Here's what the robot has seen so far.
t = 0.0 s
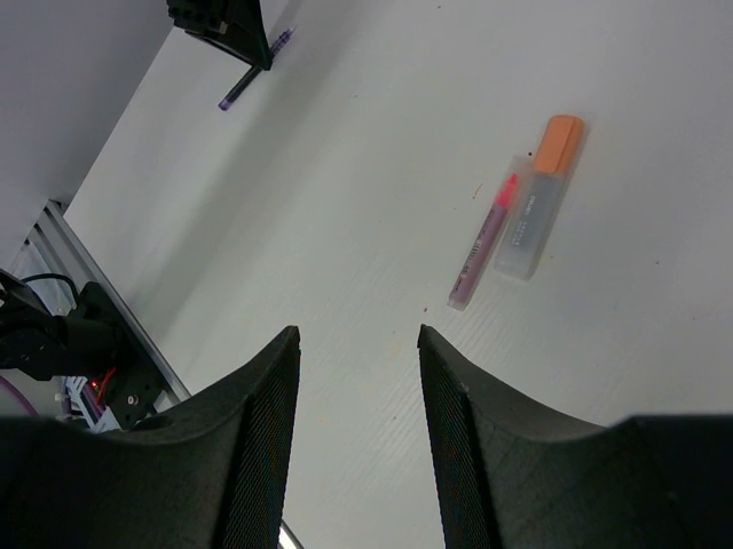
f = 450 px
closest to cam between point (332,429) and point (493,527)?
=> Point (493,527)
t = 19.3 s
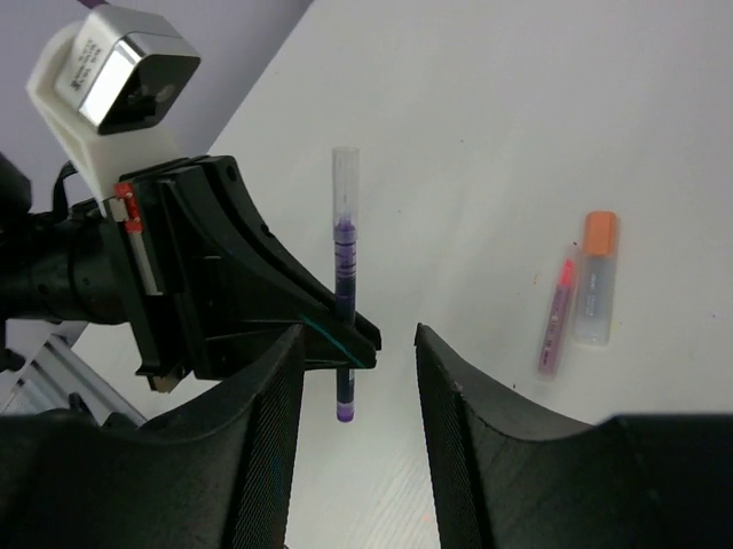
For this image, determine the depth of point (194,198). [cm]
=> Approximately 18.3 cm
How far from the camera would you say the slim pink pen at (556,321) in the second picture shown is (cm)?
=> Approximately 35.9 cm
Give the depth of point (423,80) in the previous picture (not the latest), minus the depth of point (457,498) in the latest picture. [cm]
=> 30.0 cm
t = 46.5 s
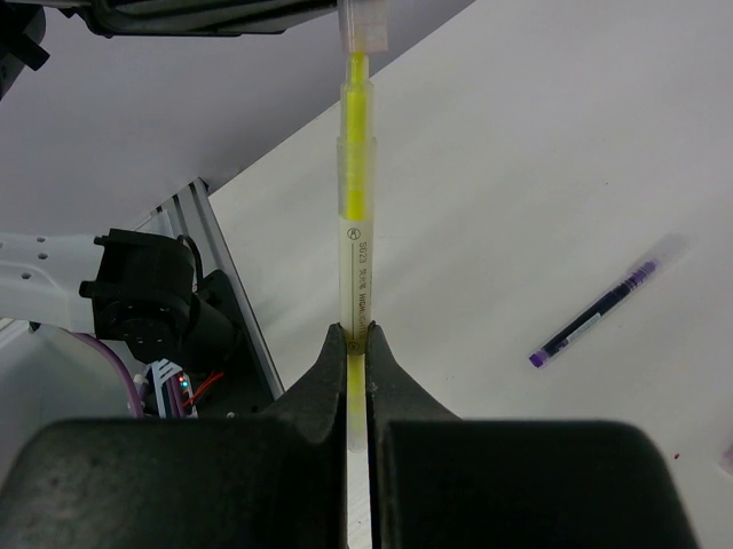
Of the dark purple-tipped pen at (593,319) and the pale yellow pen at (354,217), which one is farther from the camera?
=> The dark purple-tipped pen
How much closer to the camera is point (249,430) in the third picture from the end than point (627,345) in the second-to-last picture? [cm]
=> 25.8 cm
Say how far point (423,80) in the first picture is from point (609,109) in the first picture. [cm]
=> Approximately 15.2 cm
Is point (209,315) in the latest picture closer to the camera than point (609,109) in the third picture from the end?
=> No
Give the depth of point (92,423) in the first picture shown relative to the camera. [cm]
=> Approximately 50.1 cm
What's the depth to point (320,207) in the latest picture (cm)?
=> Approximately 50.9 cm
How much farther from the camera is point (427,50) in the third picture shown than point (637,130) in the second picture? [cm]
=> 17.5 cm
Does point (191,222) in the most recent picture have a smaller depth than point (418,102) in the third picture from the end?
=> No
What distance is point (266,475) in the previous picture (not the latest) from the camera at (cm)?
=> Approximately 8.9 cm
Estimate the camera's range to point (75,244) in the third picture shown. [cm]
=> Approximately 33.8 cm
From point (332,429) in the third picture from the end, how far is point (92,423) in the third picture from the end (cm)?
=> Approximately 32.2 cm
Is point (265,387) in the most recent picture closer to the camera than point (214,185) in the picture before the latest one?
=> No
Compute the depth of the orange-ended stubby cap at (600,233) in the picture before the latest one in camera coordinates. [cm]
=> Approximately 37.0 cm
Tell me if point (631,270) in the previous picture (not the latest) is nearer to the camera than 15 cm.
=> No
